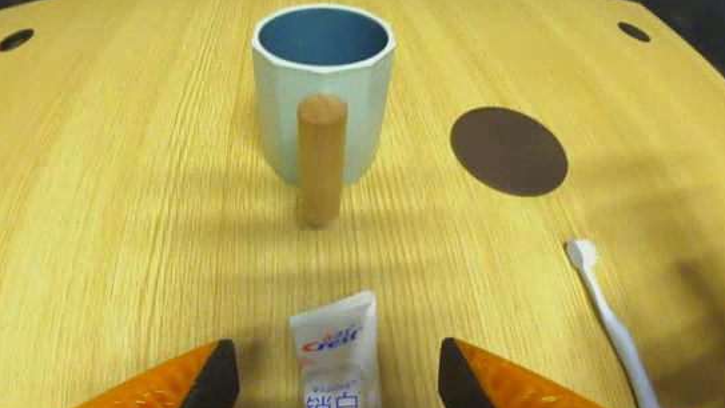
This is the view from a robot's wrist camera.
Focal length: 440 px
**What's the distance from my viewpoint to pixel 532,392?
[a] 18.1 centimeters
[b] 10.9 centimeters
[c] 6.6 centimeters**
[b]

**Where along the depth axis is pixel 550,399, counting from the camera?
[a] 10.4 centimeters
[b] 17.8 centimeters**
[a]

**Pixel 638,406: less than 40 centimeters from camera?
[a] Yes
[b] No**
[a]

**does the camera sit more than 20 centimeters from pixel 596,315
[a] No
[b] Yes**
[b]

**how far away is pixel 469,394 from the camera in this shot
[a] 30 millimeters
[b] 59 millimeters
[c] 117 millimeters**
[c]

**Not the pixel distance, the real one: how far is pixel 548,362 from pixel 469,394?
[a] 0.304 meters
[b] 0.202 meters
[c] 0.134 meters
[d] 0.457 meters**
[c]

